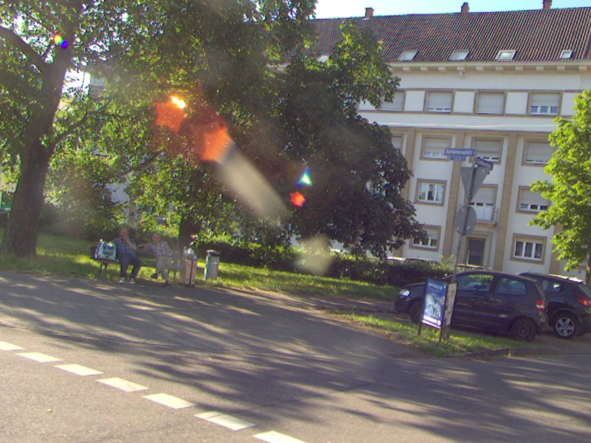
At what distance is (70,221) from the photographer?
2386 cm

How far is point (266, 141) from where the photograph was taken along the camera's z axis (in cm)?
1876

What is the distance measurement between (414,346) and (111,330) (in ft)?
17.5

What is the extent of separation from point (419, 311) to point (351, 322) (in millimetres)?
2252

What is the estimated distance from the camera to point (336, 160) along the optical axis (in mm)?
17836

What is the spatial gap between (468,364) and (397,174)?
29.4 feet

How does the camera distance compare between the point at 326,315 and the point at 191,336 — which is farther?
the point at 326,315

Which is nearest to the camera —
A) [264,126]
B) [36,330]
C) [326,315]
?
[36,330]

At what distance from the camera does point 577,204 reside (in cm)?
2311

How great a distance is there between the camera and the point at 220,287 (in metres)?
16.1

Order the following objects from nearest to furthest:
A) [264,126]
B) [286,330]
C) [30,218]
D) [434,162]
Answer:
[286,330] → [30,218] → [264,126] → [434,162]

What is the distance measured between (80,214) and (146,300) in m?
13.4

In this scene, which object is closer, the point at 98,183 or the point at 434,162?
the point at 98,183

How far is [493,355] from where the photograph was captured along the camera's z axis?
11.0 metres

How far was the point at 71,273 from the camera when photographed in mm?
14727

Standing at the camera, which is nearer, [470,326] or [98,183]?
[470,326]

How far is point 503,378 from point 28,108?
13048 millimetres

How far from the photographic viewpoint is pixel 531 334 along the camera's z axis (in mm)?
12975

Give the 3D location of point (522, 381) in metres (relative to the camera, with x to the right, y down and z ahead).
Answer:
(3.35, 2.28, 8.33)

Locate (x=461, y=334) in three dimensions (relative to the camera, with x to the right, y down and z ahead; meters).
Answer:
(3.61, 2.36, 12.51)

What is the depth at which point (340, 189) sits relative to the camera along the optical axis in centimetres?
1811

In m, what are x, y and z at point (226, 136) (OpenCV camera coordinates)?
(-2.02, -2.48, 18.99)

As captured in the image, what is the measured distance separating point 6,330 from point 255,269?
1997 centimetres
